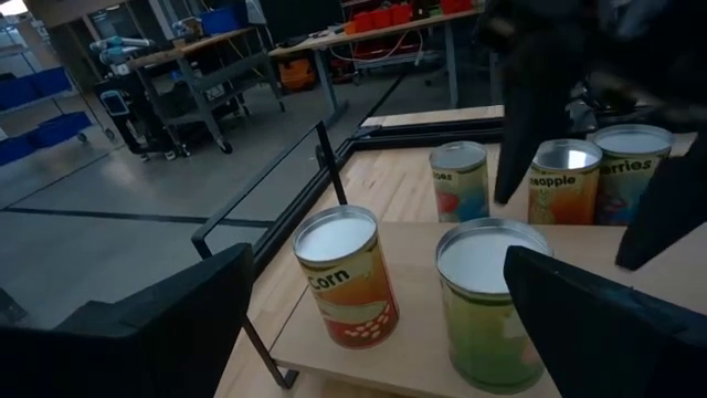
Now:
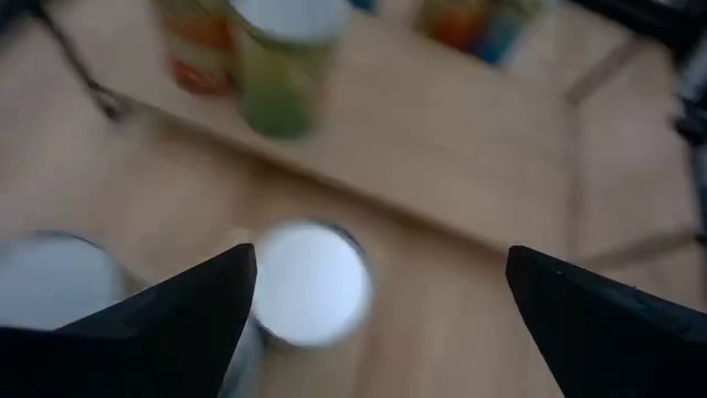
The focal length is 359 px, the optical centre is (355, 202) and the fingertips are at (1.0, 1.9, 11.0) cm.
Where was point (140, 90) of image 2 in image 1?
[308, 356]
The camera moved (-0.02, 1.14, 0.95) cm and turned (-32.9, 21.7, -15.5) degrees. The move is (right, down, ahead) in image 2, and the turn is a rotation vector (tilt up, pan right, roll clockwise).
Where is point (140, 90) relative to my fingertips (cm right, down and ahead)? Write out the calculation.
In image 1: (308, 356)
Lens distortion: small, but the parallax is too slight for a reliable depth
Depth ~ 26.5 cm
Right of the camera ~ -16.1 cm
Down from the camera ~ -8.4 cm
From the fingertips = (right, down, depth) - fingertips = (-16.1, -8.4, 26.5) - (1.0, 1.9, 11.0) = (-17.1, -10.3, 15.5) cm
Between the fingers? no
